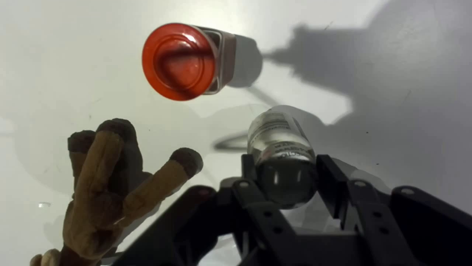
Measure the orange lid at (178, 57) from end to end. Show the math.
True size ≈ 4.3 cm
Endpoints: (178, 100), (179, 23)
Apparent size = √((179 - 178)² + (100 - 23)²) = 77 px
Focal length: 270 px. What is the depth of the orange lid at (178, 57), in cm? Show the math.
Depth = focal length · true size / apparent size = 270 · 4.3 / 77 = 15.1 cm
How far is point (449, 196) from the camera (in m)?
0.277
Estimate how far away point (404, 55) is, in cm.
24.0
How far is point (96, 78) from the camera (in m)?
0.281
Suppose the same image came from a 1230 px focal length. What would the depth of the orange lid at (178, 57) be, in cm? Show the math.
Depth = focal length · true size / apparent size = 1230 · 4.3 / 77 = 68.7 cm
